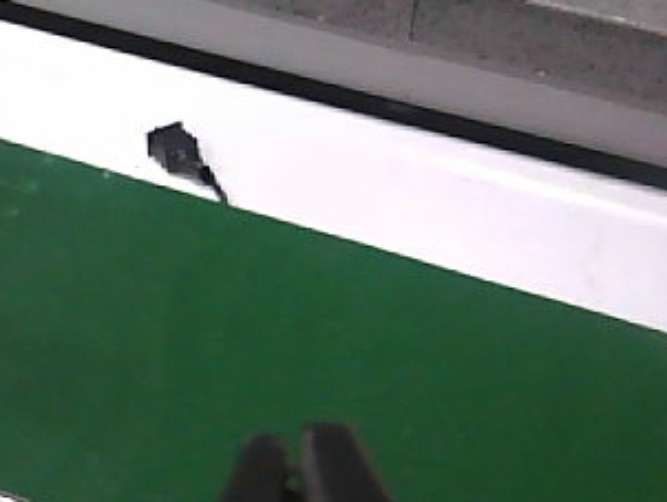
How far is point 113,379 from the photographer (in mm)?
358

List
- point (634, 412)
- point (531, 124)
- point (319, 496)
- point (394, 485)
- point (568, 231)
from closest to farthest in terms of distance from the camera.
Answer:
point (319, 496), point (394, 485), point (634, 412), point (568, 231), point (531, 124)

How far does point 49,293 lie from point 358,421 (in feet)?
0.390

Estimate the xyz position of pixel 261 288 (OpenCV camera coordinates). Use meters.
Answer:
(-0.026, 0.014, 0.394)

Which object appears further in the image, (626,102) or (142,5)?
(142,5)

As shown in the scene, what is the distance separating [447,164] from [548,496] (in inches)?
10.09

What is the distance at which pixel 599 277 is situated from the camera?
51.9cm

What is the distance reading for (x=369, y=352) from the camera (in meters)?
0.378

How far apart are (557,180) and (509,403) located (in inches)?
8.91

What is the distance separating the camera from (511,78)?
1.842 ft

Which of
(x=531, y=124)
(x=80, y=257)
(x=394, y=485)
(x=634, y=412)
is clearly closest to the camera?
(x=394, y=485)

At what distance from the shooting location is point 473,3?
52.2 cm

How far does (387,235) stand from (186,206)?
134 mm

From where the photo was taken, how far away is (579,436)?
361mm

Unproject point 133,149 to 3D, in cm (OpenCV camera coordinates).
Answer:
(-10.3, -5.2, 55.3)

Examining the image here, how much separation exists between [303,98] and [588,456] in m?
0.309

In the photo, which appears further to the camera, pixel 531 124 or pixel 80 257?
pixel 531 124

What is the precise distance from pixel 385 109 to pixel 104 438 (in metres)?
0.308

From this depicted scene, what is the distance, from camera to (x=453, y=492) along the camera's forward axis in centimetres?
34.1

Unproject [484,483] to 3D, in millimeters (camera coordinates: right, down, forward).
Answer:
(47, 72, 345)

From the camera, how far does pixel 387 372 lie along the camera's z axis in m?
0.372

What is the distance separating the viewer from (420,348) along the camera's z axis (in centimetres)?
38.2

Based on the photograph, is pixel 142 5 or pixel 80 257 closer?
pixel 80 257
